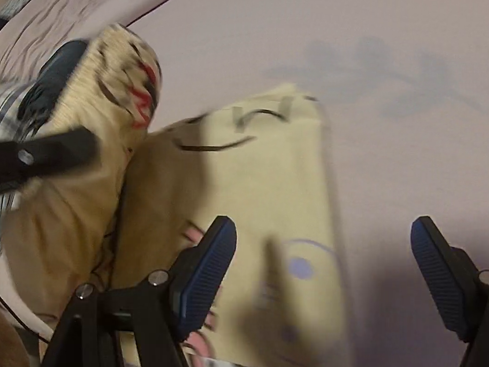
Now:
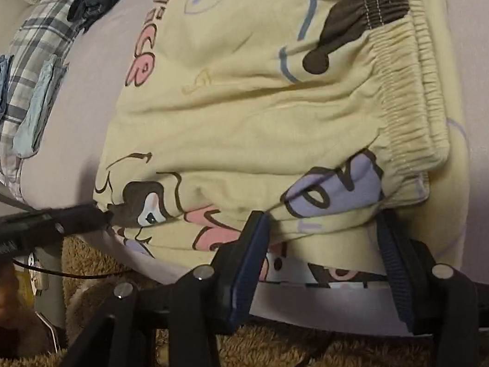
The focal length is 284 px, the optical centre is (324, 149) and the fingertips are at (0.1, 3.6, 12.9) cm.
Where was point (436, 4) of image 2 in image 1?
[311, 135]
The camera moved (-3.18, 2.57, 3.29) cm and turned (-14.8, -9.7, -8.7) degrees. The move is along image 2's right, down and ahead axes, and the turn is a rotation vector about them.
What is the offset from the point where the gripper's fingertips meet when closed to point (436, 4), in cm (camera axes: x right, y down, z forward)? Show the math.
Match in image 1: (311, 135)
Lens distortion: too large to triangulate
Estimated depth ≈ 12.7 cm
Right of the camera ≈ 5.9 cm
Down from the camera ≈ -7.6 cm
From the fingertips = (right, down, depth) - fingertips = (5.9, -7.6, 12.7) - (0.1, 3.6, 12.9) = (5.8, -11.2, -0.2) cm
If I closed now, would that point be between the fingertips? no
